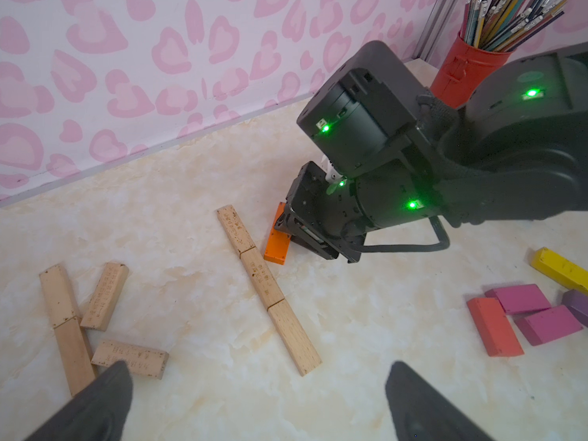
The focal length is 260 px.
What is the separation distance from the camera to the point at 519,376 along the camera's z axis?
32.7 centimetres

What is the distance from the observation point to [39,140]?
0.36 metres

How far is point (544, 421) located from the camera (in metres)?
0.30

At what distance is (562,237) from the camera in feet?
1.47

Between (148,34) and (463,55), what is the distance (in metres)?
0.52

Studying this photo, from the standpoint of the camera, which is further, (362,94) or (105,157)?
(105,157)

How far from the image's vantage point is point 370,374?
0.30 metres

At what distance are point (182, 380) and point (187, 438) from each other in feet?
0.16

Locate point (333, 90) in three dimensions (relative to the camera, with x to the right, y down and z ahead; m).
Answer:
(0.022, -0.073, 0.165)

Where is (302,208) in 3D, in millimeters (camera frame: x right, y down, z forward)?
(6, -11, 268)

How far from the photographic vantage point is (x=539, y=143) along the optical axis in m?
0.13

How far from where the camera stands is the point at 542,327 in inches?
13.62

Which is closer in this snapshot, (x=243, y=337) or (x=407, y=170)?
(x=407, y=170)

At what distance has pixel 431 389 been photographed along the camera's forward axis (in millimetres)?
82

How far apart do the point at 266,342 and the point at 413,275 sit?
0.696 feet

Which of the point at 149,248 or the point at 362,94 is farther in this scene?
the point at 149,248

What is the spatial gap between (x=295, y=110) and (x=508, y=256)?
0.42 metres
